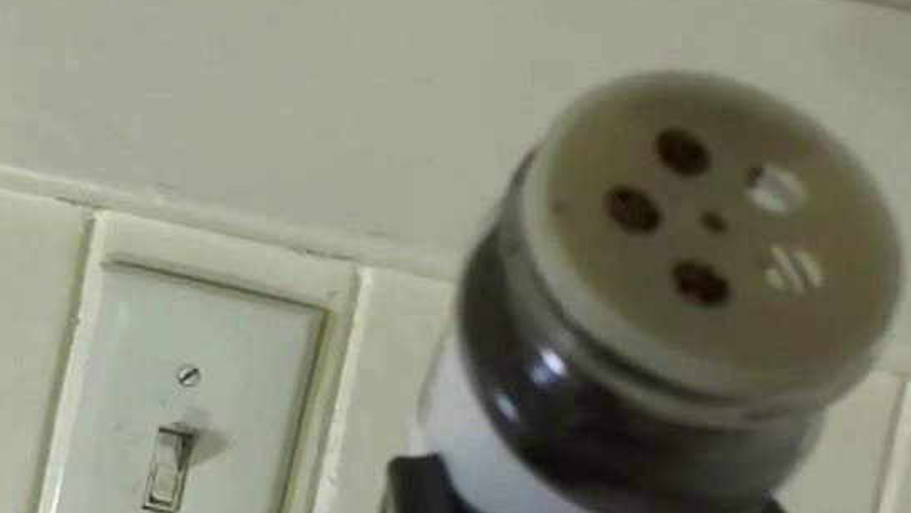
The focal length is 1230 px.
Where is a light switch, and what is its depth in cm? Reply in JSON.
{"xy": [195, 351], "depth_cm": 35.1}
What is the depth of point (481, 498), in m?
0.15
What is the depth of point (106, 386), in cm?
35.1
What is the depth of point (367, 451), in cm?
35.1
